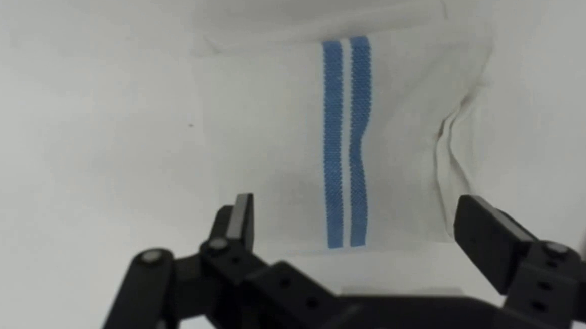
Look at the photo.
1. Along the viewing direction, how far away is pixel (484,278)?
335mm
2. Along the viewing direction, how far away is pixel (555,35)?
253mm
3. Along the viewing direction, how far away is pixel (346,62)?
224mm
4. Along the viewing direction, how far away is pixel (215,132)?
235mm
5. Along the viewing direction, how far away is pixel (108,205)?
244mm
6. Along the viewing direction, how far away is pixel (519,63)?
256mm
